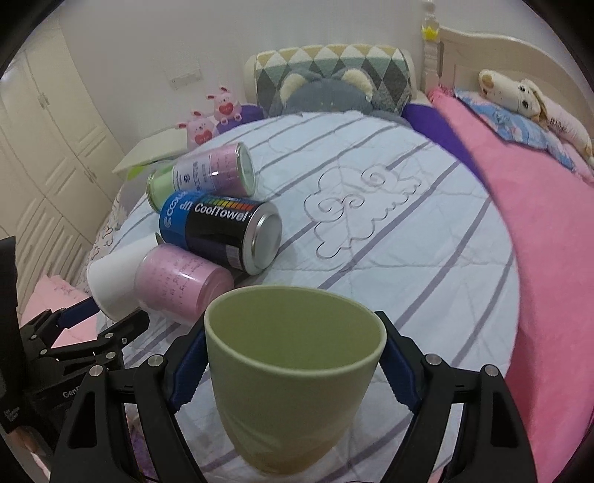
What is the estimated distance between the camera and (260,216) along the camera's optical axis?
0.173 m

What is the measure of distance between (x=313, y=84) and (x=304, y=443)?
3.036 feet

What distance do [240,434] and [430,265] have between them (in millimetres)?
190

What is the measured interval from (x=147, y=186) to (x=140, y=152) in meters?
1.342

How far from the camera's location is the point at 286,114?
29.67 inches

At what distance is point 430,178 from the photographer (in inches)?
9.21

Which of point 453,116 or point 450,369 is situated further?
point 453,116

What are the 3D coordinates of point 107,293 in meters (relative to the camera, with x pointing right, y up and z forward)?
(-0.172, -0.036, 0.159)

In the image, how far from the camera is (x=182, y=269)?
16.0 centimetres

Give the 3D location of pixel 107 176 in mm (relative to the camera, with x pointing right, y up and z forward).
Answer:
(-1501, 634, 1319)

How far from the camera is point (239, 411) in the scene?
7.4 centimetres

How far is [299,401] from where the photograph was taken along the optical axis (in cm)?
6.6

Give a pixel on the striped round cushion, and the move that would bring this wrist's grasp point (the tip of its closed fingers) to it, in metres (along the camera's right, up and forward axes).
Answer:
(408, 237), offset (0.108, 0.053, 0.068)

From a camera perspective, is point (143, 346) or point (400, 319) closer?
point (400, 319)

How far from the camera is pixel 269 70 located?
738 mm

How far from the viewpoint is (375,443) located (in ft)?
0.364

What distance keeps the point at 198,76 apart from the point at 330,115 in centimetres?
109.4

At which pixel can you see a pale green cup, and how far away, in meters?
(294,379), 0.062 meters

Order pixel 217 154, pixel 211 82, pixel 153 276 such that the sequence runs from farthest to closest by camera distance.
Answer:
pixel 211 82
pixel 217 154
pixel 153 276
